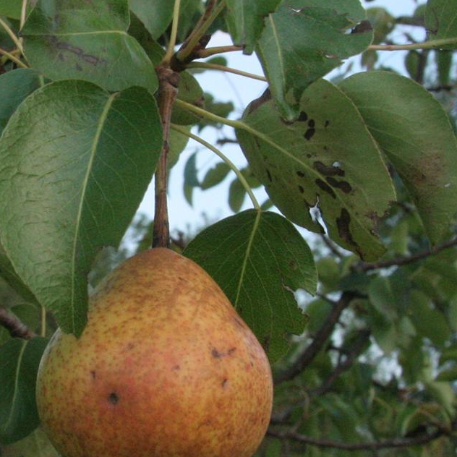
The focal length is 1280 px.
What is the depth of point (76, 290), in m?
0.373
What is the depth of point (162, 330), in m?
0.383
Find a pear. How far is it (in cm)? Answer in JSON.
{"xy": [157, 385], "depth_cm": 37.2}
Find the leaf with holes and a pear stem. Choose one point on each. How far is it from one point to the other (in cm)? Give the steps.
Leaf with holes: pixel (322, 166), depth ~ 43.3 cm
Pear stem: pixel (162, 163), depth ~ 41.8 cm
Offset across the image ~ 5.5 cm
Depth offset = 43.3 - 41.8 = 1.5 cm
Total distance = sqrt(offset across the image**2 + depth offset**2) = sqrt(5.5**2 + 1.5**2) = 5.7 cm
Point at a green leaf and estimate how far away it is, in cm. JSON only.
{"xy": [72, 184], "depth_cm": 38.7}
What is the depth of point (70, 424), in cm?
38.2
